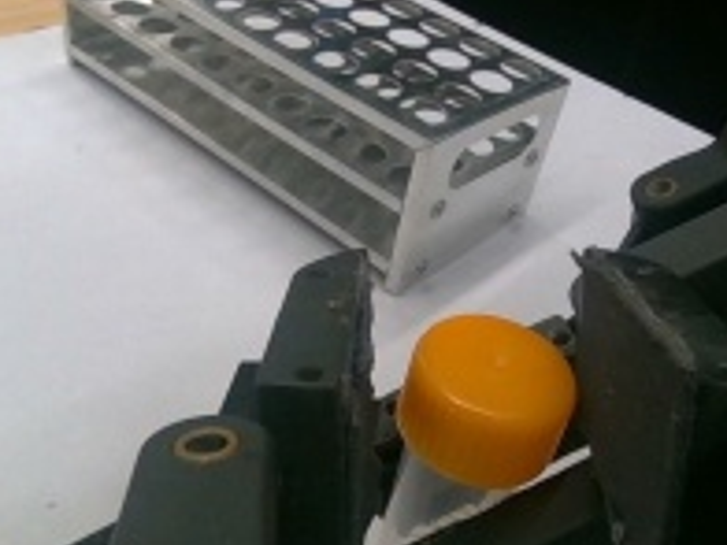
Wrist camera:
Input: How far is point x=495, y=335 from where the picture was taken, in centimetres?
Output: ~9.9 cm
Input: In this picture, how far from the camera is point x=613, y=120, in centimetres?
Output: ~49.4 cm
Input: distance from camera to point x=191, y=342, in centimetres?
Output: ~30.3 cm
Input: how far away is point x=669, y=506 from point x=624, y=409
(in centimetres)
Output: ~1.3 cm
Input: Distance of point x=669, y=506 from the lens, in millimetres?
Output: ~73 mm
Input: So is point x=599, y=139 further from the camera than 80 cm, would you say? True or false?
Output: false
